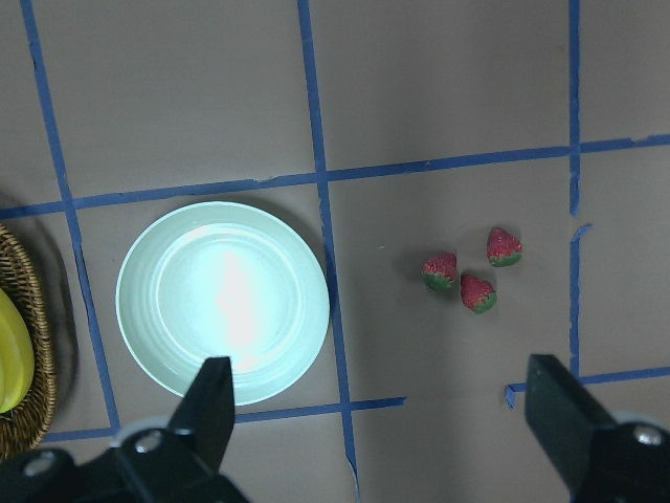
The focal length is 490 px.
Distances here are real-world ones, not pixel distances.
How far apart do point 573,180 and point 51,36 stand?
0.488 metres

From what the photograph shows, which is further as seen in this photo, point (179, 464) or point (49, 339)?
point (49, 339)

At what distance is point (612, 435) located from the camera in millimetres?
105

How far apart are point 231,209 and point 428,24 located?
239mm

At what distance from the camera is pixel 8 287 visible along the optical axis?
1.506 feet

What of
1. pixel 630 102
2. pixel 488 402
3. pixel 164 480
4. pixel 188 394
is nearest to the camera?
pixel 164 480

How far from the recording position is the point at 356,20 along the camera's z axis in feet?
1.406

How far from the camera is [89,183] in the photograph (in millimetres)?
450

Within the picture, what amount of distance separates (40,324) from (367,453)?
34.3cm

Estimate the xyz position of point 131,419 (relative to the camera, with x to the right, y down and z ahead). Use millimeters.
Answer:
(-217, 173, 500)

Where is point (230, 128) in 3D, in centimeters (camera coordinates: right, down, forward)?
(-10.2, -11.0, 44.4)

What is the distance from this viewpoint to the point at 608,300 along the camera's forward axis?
489 millimetres

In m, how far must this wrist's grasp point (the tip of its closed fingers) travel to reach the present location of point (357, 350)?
0.338

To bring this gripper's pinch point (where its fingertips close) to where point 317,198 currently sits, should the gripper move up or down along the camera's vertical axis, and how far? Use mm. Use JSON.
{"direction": "up", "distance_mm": 87}

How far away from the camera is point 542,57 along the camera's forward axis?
17.31 inches

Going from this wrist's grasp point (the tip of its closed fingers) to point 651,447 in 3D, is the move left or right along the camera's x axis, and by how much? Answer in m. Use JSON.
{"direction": "right", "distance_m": 0.049}

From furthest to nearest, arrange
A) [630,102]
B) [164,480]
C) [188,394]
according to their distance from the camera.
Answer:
[630,102] > [188,394] > [164,480]

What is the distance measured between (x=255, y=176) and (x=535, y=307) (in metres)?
0.302

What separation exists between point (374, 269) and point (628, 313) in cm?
26.2

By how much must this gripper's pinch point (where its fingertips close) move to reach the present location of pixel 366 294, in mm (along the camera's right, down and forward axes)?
(12, 5, 321)

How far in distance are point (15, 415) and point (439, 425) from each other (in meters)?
0.427

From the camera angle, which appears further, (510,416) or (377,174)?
(510,416)

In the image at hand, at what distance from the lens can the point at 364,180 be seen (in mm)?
457

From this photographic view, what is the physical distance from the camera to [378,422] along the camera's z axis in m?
0.508

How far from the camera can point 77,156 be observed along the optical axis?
44.5 centimetres

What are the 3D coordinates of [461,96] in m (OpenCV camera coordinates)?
(0.107, -0.139, 0.444)
